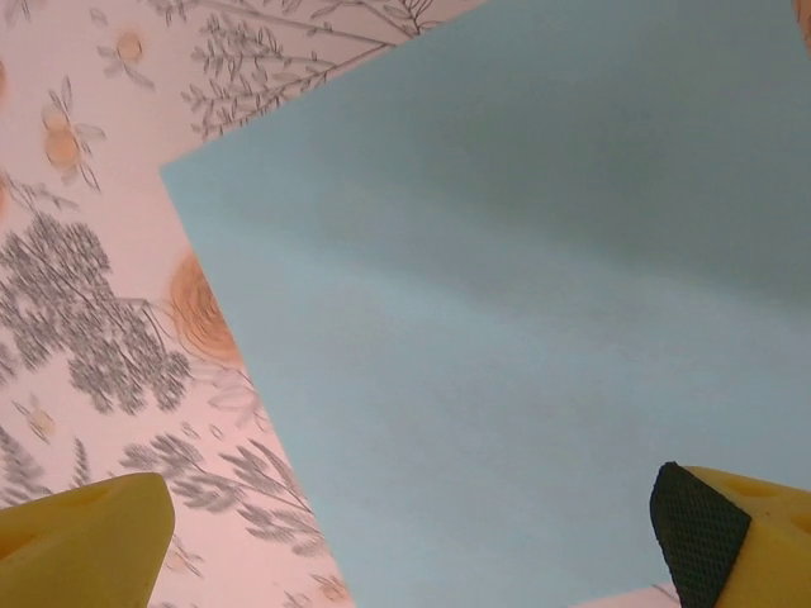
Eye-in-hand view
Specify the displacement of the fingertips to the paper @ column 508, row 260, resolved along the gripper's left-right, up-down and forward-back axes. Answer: Right by 3.0 cm, up by 1.9 cm, forward by 7.4 cm
